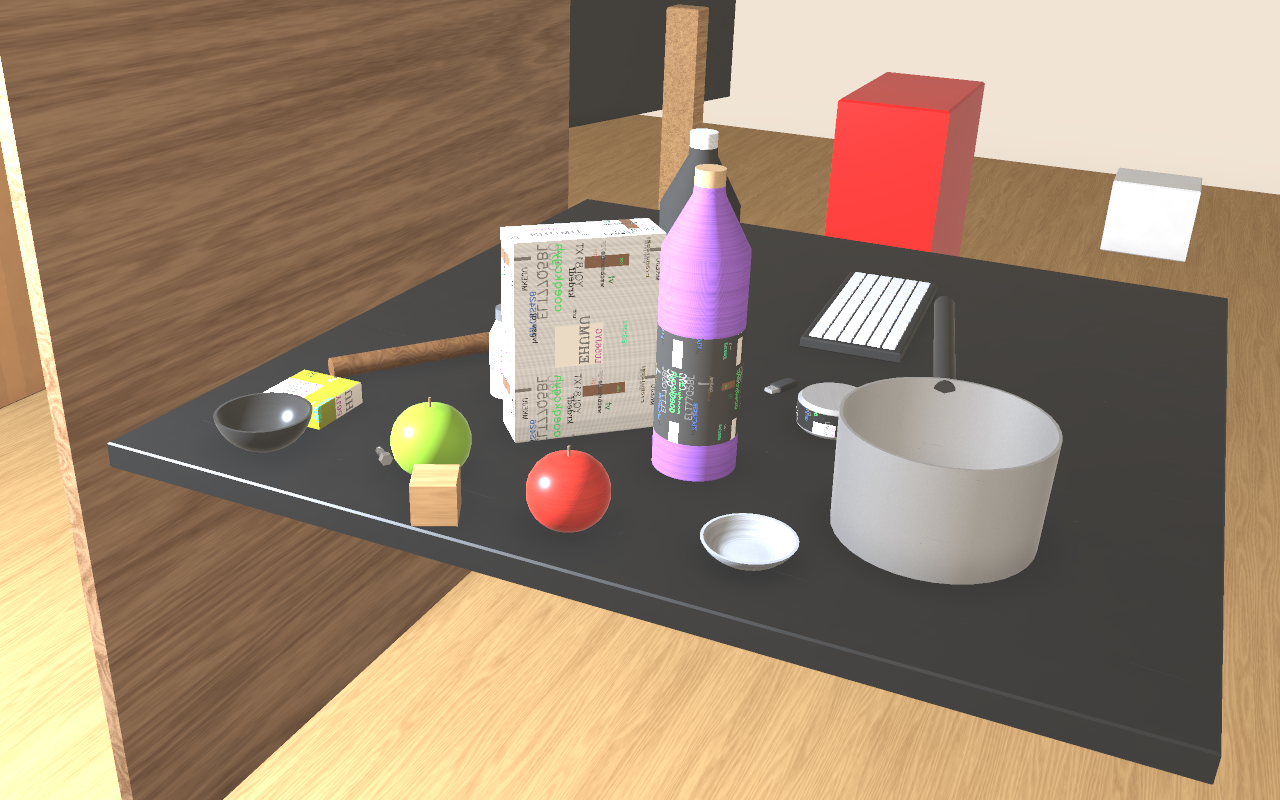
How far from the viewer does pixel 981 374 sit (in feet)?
4.966

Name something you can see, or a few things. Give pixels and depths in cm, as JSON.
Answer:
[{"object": "bowl", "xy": [749, 541], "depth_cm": 112.0}]

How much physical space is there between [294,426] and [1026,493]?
0.712 meters

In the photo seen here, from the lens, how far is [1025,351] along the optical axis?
159.0 centimetres

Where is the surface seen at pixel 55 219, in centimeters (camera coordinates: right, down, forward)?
(-57.9, -17.9, 120.2)

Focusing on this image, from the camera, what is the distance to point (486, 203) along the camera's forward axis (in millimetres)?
1964

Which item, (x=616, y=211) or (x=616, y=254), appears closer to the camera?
(x=616, y=254)

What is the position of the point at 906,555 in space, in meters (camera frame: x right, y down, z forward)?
(0.236, 0.137, 1.073)

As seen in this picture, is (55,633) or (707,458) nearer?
(707,458)

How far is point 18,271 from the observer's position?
2675mm

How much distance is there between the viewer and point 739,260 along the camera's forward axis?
114.7 centimetres

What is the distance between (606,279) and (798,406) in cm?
26.7

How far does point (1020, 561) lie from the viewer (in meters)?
1.088

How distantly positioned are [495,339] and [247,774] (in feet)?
2.504

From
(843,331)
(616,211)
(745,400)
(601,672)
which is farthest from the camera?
(616,211)

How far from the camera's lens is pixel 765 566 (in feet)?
3.474

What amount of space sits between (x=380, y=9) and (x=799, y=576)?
988 millimetres

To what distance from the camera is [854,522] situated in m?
1.104
